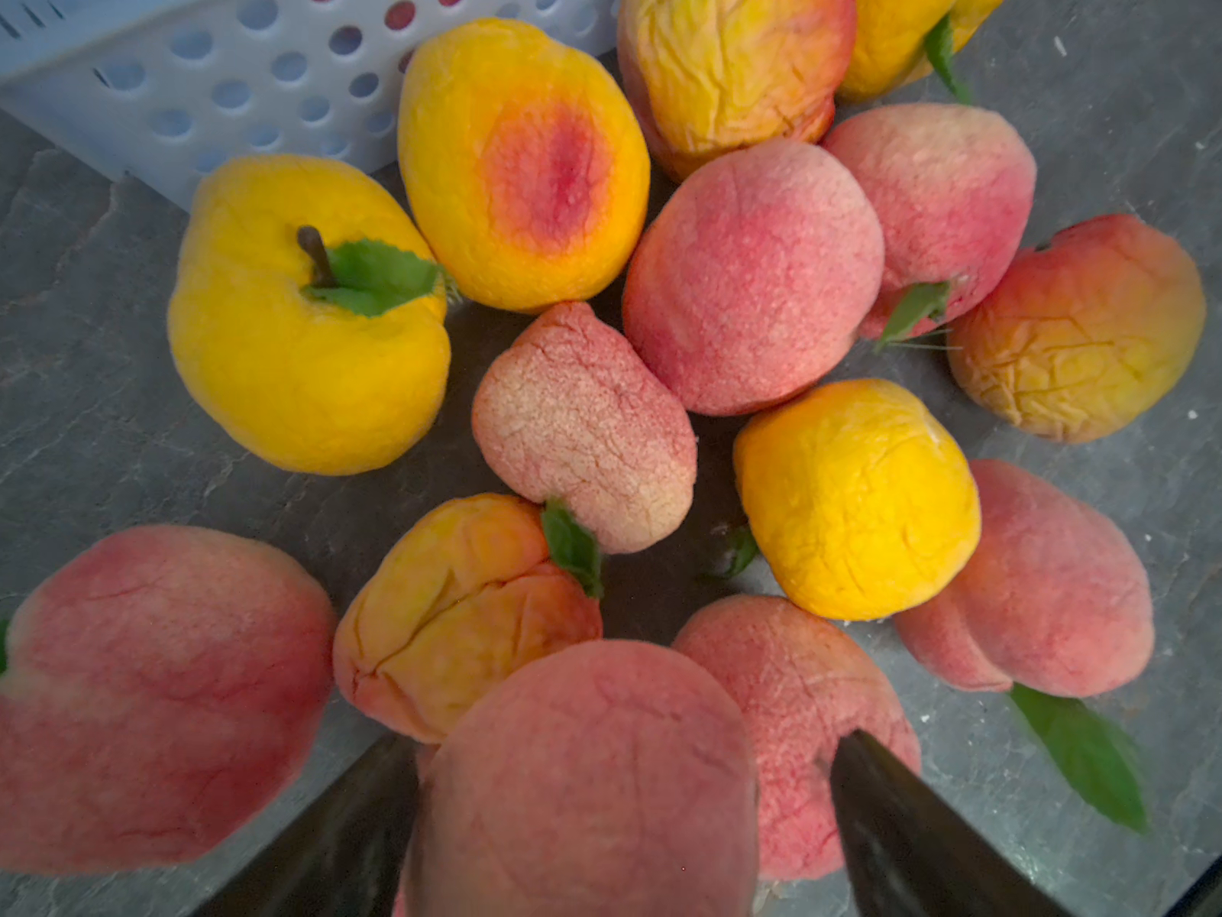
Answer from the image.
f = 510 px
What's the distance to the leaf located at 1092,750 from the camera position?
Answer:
about 13.9 cm
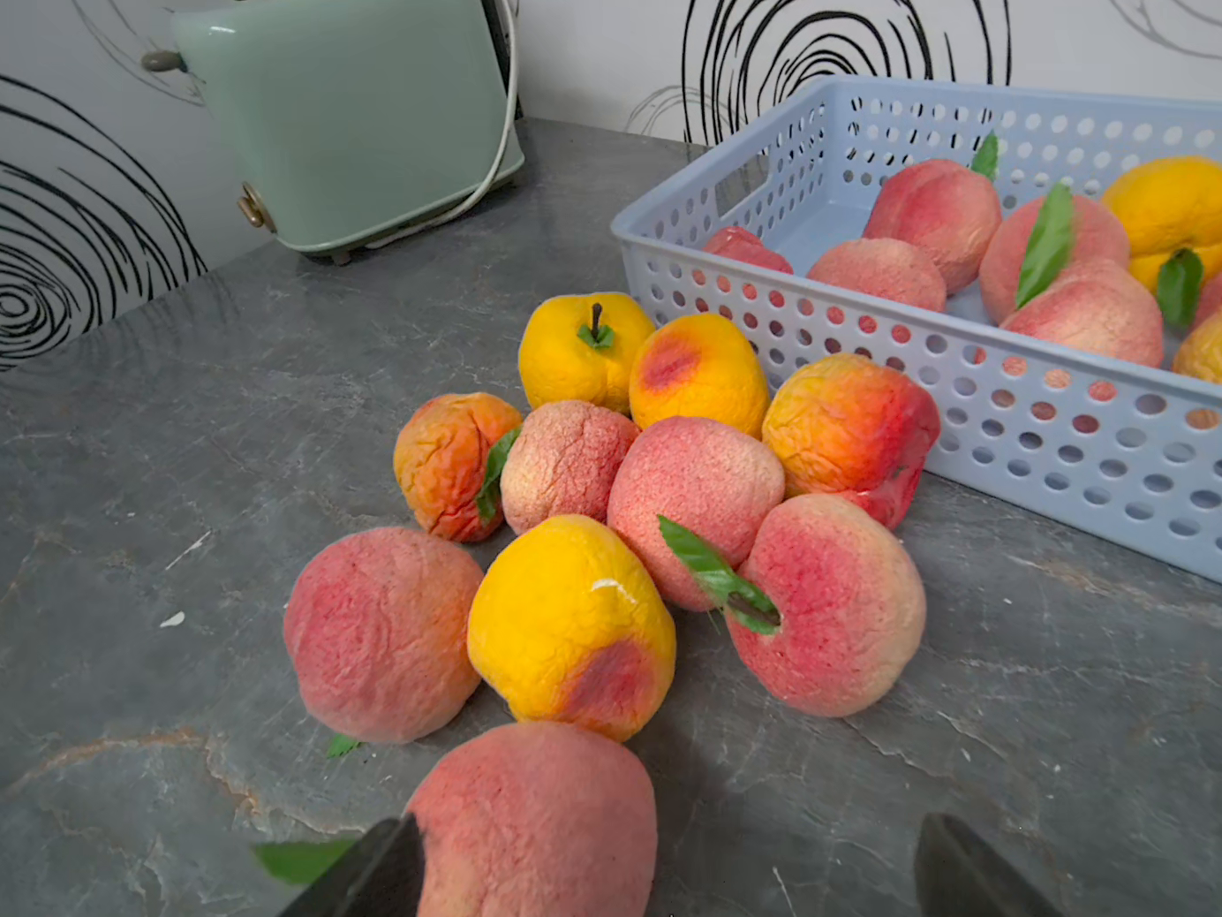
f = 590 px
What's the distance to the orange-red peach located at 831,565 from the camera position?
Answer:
about 18.0 cm
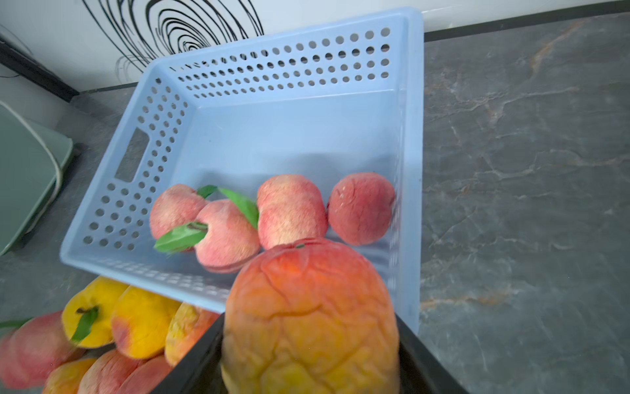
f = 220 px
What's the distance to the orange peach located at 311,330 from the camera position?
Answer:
about 6.1 cm
